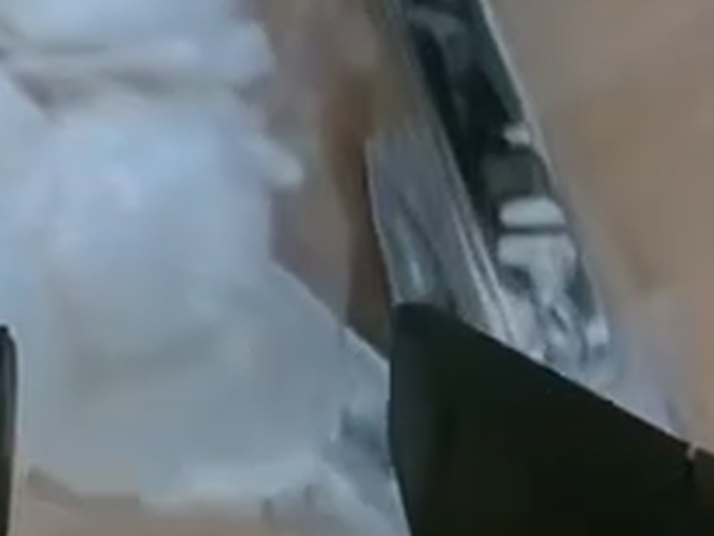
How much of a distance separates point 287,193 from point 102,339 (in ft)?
0.112

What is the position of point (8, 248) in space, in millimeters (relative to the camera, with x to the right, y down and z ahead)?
(-41, -2, 129)

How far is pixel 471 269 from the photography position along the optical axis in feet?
0.535

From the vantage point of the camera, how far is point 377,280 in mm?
170

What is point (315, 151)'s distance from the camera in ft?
0.523

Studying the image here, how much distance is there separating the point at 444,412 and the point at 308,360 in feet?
0.187

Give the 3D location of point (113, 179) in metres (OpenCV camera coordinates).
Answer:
(-0.029, -0.010, 0.130)

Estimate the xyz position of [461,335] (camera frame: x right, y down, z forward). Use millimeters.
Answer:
(8, 6, 103)

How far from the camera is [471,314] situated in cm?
16.6

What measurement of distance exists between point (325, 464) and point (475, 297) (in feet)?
0.102

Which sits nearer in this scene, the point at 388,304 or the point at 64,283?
the point at 64,283

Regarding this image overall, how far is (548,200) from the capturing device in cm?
16.1

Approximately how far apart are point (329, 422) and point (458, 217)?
33mm

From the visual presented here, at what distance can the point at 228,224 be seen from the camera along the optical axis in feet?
0.458

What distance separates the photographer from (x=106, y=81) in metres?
0.131

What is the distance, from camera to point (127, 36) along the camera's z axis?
13.0cm

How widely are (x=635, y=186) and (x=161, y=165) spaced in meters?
0.075

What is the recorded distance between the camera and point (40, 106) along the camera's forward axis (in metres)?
0.127

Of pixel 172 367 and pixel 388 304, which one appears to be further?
pixel 388 304

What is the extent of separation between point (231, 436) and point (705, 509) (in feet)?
0.282
